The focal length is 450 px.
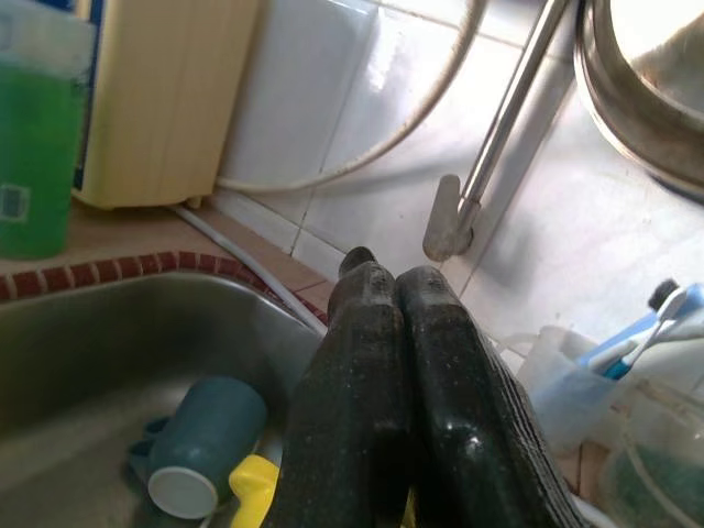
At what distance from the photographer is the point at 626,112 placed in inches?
11.84

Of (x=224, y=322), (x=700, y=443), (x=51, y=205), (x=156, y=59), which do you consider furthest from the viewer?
(x=224, y=322)

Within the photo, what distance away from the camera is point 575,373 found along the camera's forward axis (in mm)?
318

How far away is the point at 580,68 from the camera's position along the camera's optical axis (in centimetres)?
33.9

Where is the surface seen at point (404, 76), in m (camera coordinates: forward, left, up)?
(0.419, -0.049, 0.169)

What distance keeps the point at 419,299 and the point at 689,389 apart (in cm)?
37.7

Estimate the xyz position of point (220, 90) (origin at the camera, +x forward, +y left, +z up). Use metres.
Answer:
(0.455, 0.135, 0.169)

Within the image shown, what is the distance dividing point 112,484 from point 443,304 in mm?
410

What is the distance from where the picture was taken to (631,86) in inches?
11.29

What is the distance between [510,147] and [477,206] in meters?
0.059

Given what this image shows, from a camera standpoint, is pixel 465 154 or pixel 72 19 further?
pixel 465 154

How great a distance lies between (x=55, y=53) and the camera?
27.4 cm

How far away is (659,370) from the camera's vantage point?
34.9cm

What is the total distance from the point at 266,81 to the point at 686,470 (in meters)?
0.489

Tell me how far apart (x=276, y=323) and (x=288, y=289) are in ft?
0.126

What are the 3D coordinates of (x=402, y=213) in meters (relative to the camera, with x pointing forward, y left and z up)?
(0.437, -0.049, 0.041)

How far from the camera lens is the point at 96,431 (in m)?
0.387

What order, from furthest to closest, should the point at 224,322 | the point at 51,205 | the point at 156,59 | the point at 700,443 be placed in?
the point at 224,322 → the point at 156,59 → the point at 51,205 → the point at 700,443

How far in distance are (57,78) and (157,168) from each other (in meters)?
0.150

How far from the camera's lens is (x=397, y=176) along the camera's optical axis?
0.433m

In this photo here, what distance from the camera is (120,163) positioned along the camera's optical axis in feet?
1.264

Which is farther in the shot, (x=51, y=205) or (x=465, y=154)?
(x=465, y=154)

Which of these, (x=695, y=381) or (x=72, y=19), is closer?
(x=72, y=19)
